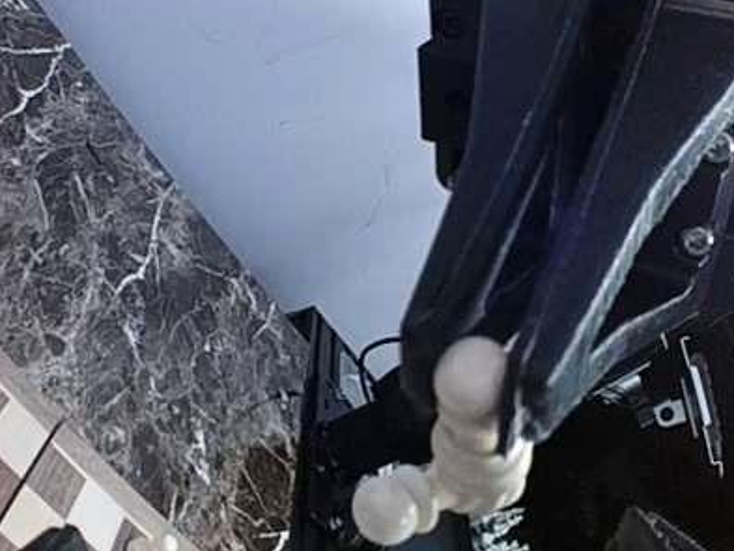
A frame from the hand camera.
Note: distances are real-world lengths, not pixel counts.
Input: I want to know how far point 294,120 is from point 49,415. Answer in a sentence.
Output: The distance separating point 294,120 and point 49,415 is roughly 446 mm.
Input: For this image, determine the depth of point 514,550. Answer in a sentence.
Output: From the lens, point 514,550 is about 868 mm away.
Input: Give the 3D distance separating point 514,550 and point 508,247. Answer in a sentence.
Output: The Euclidean distance from point 514,550 to point 508,247 measures 898 mm.
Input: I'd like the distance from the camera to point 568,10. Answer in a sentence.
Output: Point 568,10 lies at roughly 109 mm from the camera.
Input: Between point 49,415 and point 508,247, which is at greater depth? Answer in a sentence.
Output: Of point 49,415 and point 508,247, the one sitting further away is point 49,415.
